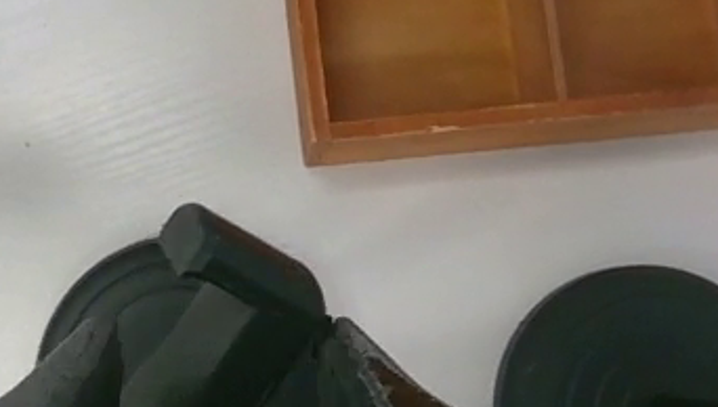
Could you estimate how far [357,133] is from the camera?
31.6 centimetres

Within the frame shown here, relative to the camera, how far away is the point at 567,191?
1.224 ft

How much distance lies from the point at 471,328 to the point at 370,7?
0.436 ft

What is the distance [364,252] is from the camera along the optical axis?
1.179 ft

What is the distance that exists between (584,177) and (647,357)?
2.90 inches

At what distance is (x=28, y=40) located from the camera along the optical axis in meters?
0.354

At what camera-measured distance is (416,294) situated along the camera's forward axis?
1.180ft

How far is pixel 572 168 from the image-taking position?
37.5 cm

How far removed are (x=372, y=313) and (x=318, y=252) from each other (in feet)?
0.104

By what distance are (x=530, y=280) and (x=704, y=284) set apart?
0.205ft

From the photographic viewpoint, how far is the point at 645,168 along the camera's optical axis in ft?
1.242

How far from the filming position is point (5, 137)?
1.141 feet

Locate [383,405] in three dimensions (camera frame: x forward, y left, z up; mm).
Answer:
(102, -2, -23)

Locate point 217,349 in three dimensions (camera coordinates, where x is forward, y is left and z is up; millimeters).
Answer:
(133, 21, -22)

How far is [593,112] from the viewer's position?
0.328 metres

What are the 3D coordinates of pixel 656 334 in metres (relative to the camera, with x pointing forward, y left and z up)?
(0.352, -0.108, -0.049)

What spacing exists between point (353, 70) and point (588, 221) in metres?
0.110

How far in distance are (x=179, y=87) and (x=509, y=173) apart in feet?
0.444
